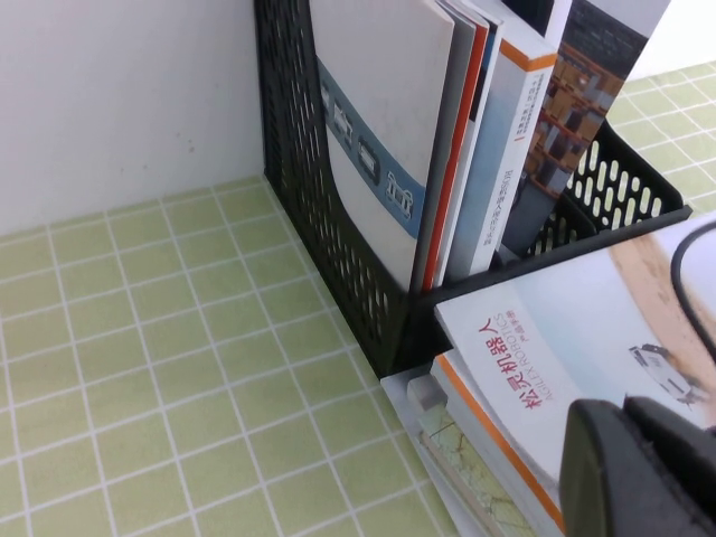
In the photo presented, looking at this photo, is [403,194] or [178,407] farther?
[178,407]

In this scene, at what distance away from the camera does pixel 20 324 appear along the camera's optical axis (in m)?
0.544

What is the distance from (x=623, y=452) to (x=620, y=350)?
0.379m

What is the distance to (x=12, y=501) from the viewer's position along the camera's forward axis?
451 mm

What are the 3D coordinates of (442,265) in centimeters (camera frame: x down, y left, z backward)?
(-0.6, -5.2, -43.4)

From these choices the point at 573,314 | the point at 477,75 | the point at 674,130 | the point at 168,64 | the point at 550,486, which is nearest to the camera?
the point at 477,75

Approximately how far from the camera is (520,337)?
448 mm

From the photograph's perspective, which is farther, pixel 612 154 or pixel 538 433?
pixel 612 154

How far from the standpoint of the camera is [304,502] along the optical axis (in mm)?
464

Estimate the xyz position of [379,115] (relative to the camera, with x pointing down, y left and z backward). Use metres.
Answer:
(-0.093, -0.011, -0.394)

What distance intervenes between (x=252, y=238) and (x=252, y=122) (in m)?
0.110

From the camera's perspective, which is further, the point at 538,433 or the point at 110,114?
the point at 110,114

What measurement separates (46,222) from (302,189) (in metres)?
0.235

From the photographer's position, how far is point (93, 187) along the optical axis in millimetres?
610

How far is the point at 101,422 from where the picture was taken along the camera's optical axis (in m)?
0.493

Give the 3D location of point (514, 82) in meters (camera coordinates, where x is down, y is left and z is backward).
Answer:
(-0.099, -0.078, -0.349)

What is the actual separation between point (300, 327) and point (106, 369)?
152 millimetres

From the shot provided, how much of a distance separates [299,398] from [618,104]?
537mm

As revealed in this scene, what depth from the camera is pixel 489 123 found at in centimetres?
37.6

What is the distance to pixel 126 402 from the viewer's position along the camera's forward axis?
505 mm

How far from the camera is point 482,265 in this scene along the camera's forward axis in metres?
0.464

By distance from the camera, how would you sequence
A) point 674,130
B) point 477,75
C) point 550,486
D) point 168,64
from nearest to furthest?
1. point 477,75
2. point 550,486
3. point 168,64
4. point 674,130

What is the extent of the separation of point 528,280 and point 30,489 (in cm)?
36.5
